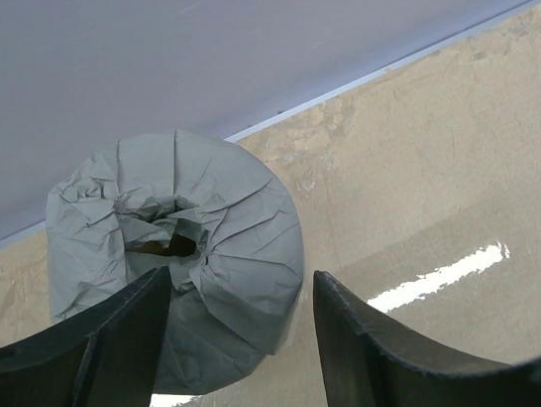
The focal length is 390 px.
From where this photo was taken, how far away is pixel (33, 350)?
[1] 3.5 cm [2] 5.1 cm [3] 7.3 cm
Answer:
3
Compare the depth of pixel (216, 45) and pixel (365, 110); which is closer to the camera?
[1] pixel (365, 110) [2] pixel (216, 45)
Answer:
2
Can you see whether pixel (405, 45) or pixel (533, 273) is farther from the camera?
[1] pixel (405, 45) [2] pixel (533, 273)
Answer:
1
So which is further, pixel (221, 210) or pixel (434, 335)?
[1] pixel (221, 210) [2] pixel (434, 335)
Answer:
2
